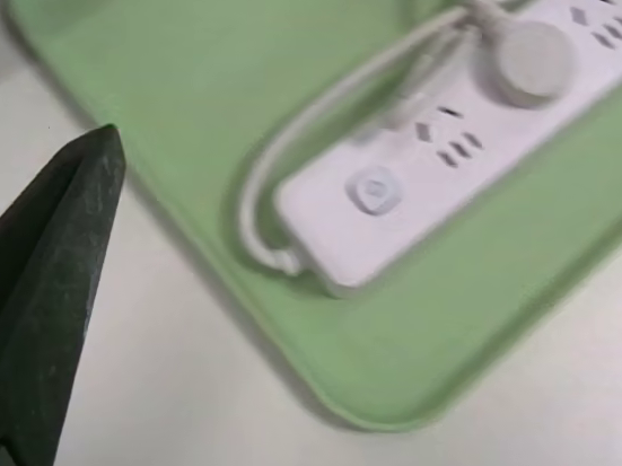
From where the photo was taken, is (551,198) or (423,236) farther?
(551,198)

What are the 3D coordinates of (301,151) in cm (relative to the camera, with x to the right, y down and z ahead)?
(-0.4, -3.5, 30.8)

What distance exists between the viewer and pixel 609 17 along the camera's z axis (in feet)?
0.946

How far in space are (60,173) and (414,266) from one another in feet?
0.680

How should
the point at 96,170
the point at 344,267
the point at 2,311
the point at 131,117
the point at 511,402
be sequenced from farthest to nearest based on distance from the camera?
1. the point at 131,117
2. the point at 511,402
3. the point at 344,267
4. the point at 96,170
5. the point at 2,311

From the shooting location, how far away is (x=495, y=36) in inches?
10.82

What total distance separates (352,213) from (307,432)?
0.087m

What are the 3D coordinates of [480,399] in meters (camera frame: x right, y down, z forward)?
(0.067, 0.065, 0.288)

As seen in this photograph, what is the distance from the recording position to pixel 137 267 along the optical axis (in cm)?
30.0

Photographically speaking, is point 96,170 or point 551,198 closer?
point 96,170

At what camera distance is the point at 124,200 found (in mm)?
307

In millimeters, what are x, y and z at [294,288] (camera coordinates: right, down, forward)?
(-6, 22, 295)

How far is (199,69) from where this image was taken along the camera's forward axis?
0.317m

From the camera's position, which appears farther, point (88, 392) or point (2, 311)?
point (88, 392)

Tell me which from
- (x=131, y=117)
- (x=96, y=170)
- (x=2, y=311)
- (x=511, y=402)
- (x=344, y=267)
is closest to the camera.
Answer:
(x=2, y=311)

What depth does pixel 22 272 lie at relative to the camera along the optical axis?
0.089 metres

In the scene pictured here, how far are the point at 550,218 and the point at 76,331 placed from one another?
241mm

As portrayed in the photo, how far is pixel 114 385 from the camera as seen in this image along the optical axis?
0.952ft

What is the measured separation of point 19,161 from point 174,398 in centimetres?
11.9

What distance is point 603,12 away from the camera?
289 millimetres

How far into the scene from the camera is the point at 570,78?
0.267 metres

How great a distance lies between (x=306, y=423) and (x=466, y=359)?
6.7 centimetres

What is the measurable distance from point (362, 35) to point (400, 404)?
159mm
